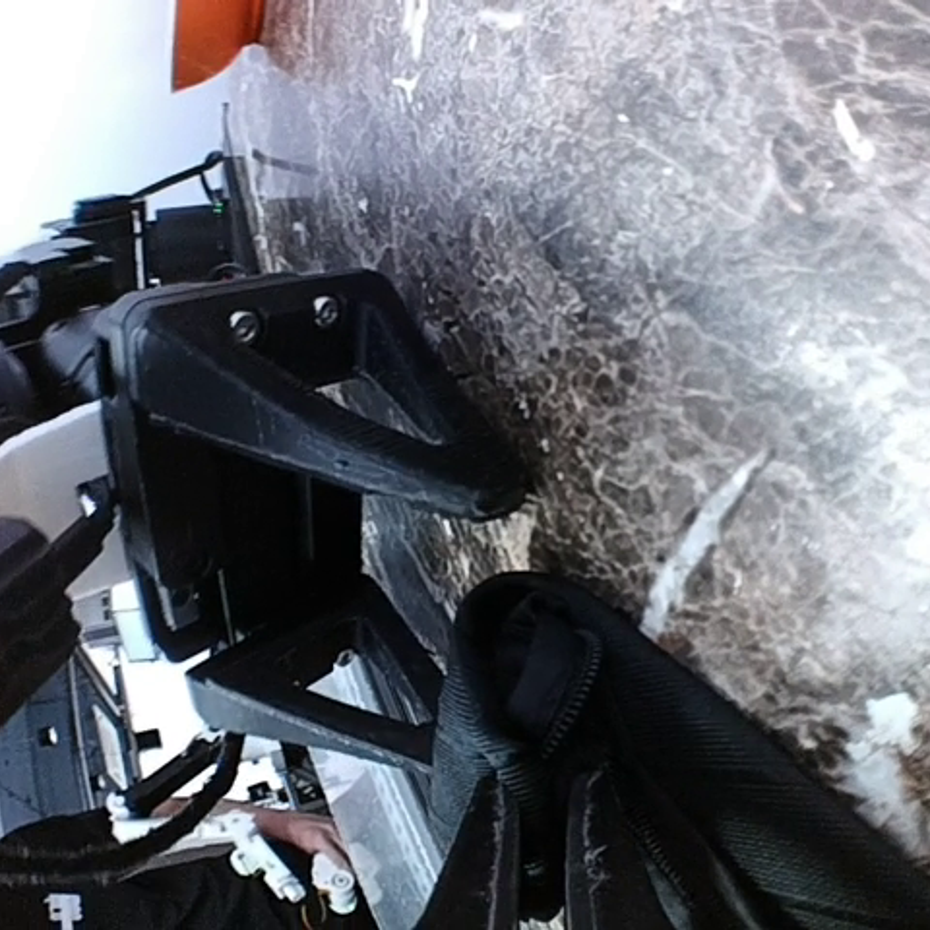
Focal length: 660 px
**Find the left/right offset of the black fabric located at (744, 843) relative to the tips of the gripper. Report lengths in cm.**
Looks like 2.5 centimetres right.

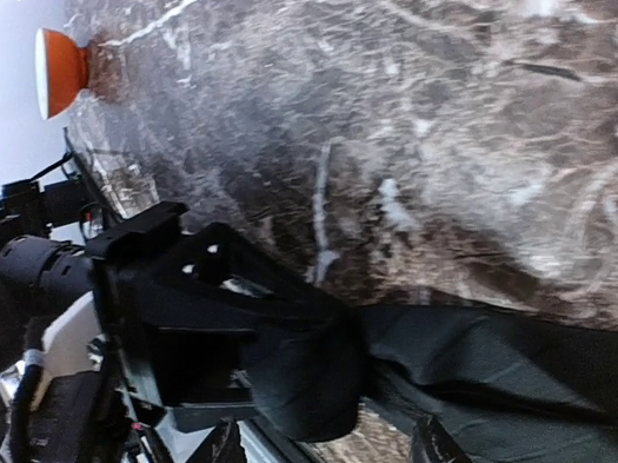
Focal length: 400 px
**Find the left/right offset of the black fabric located at (593, 417) relative to the tips of the gripper. Report lengths in cm.**
Looks like 7.7 centimetres right.

